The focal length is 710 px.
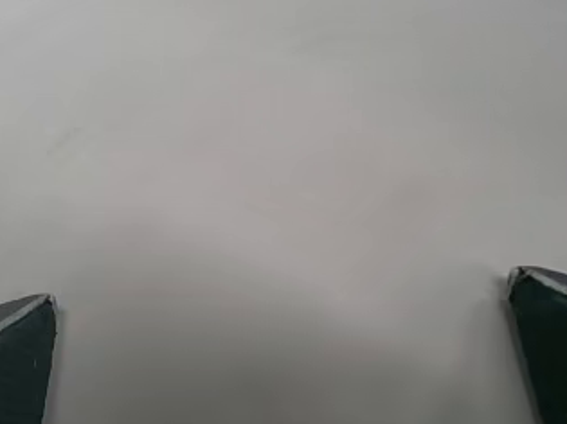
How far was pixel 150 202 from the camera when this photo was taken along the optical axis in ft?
0.382

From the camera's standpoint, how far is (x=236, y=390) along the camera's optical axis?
97 millimetres

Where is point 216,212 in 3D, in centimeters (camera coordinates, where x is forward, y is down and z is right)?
(11.4, 0.0, -1.1)

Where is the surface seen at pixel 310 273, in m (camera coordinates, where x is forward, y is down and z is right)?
(0.107, 0.009, 0.004)

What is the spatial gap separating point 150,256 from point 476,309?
1.94 inches

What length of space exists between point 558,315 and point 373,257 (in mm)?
29

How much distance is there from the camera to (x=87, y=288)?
0.108m

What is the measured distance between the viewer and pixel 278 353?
0.100m

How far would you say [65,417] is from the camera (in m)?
0.094

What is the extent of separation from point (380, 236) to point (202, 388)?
3.6 cm

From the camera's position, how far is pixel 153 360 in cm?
10.0

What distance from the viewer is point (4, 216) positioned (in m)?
0.117

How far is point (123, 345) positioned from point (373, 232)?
41 millimetres

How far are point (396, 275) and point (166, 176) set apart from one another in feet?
0.135

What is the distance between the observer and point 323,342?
10.1 centimetres

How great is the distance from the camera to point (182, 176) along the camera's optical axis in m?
0.119

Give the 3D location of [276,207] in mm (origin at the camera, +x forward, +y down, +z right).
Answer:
(114, -1, -1)
